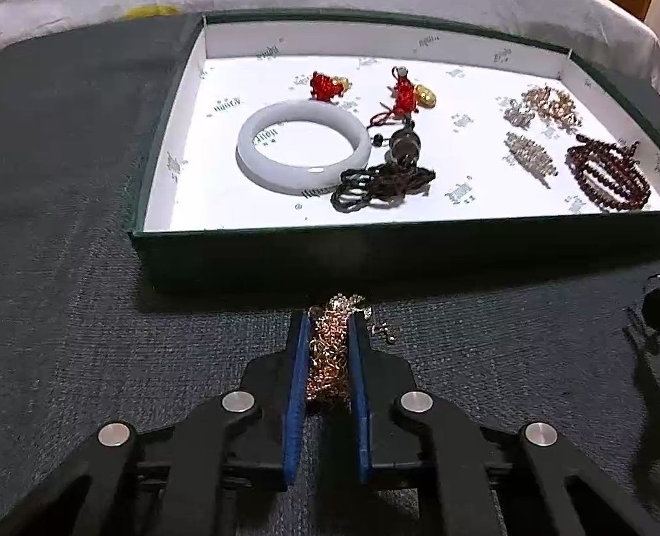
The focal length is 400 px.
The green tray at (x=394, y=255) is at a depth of 14.6cm.
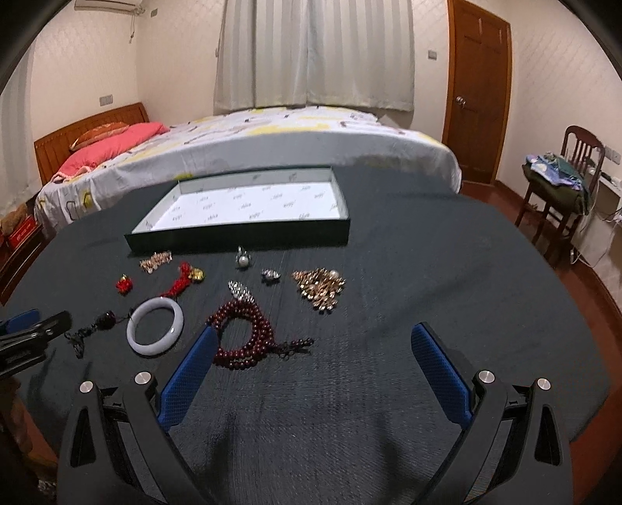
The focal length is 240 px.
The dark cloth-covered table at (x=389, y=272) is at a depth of 25.7cm.
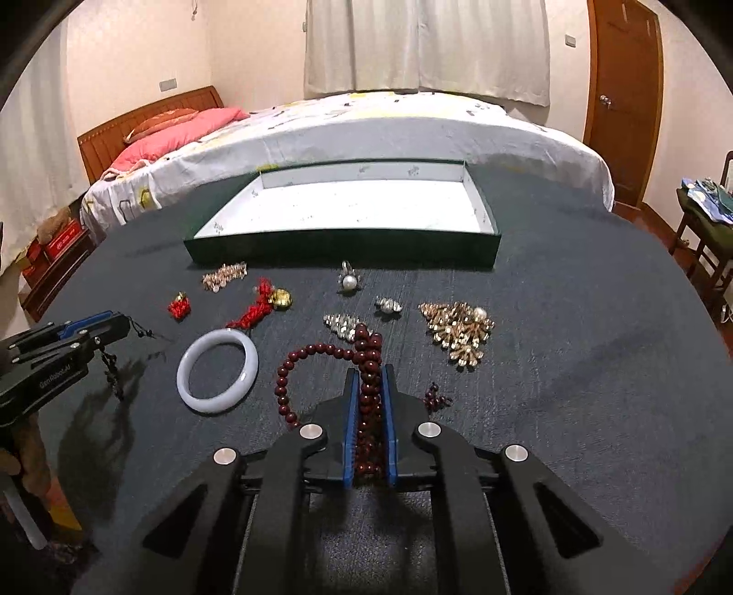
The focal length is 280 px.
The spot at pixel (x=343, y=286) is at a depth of 22.1cm.
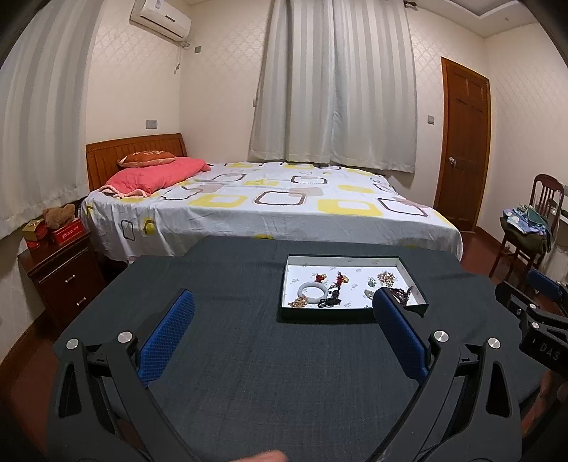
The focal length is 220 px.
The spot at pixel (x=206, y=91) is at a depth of 191.4cm.
